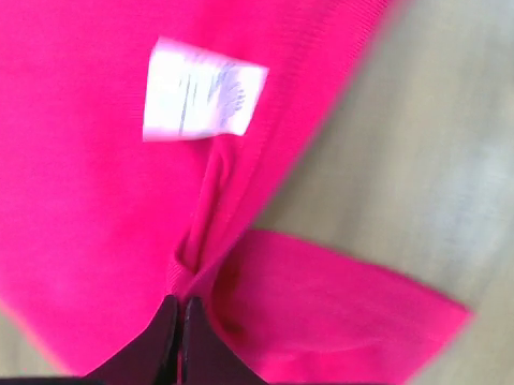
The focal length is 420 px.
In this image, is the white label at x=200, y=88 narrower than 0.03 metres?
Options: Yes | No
No
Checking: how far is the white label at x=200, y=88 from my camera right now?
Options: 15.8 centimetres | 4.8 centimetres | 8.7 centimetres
15.8 centimetres
